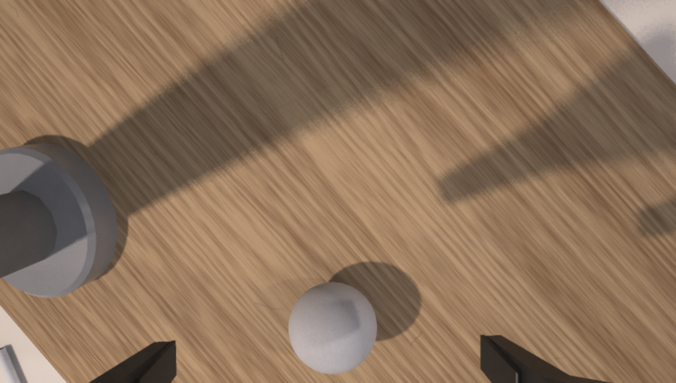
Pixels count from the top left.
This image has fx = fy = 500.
Please determine how far apart pixel (x=154, y=65) and the ball at (x=332, y=328) are.
[A] 8 centimetres
[B] 2 centimetres
[C] 16 centimetres
[D] 4 centimetres
Answer: C
Please determine how far apart pixel (x=441, y=215) and pixel (x=648, y=63) are.
[A] 10 centimetres
[B] 16 centimetres
[C] 7 centimetres
Answer: A
Please determine how far apart pixel (x=432, y=344) and pixel (x=374, y=17) are.
[A] 8 centimetres
[B] 16 centimetres
[C] 72 centimetres
[D] 34 centimetres
Answer: B
Please determine how far apart pixel (x=486, y=331) and pixel (x=463, y=167) are.
[A] 8 centimetres
[B] 5 centimetres
Answer: A
